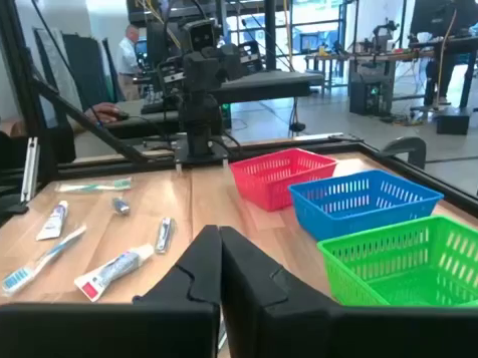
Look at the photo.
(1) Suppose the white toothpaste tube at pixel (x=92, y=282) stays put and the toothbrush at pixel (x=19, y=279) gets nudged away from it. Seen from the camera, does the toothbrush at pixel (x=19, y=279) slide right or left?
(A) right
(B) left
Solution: (B)
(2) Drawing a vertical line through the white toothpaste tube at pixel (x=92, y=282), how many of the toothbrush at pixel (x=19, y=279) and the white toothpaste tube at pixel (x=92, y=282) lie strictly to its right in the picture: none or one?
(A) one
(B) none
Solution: (B)
